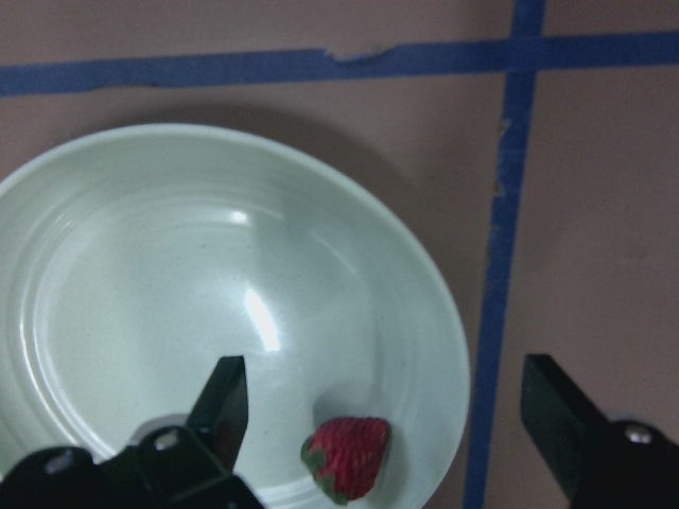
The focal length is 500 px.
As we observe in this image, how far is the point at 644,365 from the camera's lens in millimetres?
204

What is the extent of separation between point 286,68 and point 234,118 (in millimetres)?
25

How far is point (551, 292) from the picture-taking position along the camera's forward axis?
0.632 ft

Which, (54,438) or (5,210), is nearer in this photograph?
(5,210)

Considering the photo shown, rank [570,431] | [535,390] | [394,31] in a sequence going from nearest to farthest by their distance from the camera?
[570,431], [535,390], [394,31]

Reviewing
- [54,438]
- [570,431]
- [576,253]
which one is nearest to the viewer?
[570,431]

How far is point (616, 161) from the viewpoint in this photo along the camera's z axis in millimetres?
172

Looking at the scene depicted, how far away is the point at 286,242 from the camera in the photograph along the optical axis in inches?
7.12

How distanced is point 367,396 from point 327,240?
0.238 feet

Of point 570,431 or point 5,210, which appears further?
point 5,210

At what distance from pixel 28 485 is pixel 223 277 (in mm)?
107

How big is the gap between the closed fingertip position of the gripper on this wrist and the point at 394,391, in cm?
4.7

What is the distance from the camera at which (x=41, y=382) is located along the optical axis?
20.6 centimetres

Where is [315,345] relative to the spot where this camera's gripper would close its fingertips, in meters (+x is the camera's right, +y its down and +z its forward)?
(-0.024, -0.001, 0.040)

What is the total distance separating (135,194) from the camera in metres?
0.173

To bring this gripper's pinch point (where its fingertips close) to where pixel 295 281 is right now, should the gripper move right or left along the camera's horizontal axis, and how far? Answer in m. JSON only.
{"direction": "left", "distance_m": 0.031}

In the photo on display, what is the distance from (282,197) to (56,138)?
84mm

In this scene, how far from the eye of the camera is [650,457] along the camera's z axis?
0.309 ft

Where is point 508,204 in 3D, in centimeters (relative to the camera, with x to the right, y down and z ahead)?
(5.8, -1.8, 17.9)

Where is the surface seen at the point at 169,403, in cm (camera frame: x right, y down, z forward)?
(-7.7, 6.5, 21.3)

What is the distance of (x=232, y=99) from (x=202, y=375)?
0.370 feet

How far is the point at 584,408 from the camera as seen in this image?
0.114 metres

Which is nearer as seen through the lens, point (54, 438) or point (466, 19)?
point (466, 19)

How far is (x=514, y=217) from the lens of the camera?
7.14 inches

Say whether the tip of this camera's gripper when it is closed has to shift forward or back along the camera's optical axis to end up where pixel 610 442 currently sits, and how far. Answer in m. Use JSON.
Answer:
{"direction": "back", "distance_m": 0.058}

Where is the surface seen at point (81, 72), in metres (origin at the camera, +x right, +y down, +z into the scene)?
(-0.090, -0.061, 0.166)

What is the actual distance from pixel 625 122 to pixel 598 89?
1.5cm
